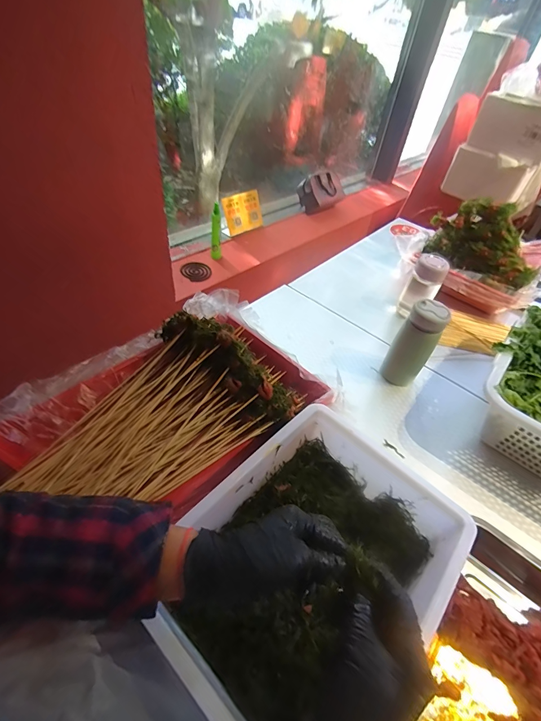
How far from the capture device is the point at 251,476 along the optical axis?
42.4 centimetres

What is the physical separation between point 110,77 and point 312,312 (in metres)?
0.55

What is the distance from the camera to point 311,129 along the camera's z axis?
2.38m

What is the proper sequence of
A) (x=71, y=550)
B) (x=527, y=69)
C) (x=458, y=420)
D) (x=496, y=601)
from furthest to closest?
1. (x=527, y=69)
2. (x=458, y=420)
3. (x=496, y=601)
4. (x=71, y=550)

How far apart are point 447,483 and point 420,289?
396 mm

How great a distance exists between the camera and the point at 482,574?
0.45m

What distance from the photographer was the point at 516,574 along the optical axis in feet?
1.47

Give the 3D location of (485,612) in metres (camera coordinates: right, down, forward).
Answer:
(0.250, 0.293, 0.408)

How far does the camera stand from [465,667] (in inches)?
15.18

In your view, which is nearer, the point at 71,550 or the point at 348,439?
the point at 71,550

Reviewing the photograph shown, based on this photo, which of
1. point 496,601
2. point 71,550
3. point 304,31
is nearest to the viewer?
point 71,550

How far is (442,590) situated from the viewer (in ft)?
1.16

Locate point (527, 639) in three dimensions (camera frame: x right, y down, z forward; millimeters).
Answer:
(288, 312, 393)

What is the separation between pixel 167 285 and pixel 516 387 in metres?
0.80

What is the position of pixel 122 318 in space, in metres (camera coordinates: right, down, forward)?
(-0.356, -0.101, 0.840)

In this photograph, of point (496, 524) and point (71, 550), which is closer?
point (71, 550)

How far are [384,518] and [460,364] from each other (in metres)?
0.40

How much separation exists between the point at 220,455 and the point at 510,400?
436mm

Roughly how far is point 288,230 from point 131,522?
1.44m

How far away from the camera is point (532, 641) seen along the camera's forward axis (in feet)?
1.28

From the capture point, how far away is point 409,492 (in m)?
0.44

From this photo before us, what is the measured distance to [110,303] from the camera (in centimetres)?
77.9

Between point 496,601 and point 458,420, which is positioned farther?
point 458,420
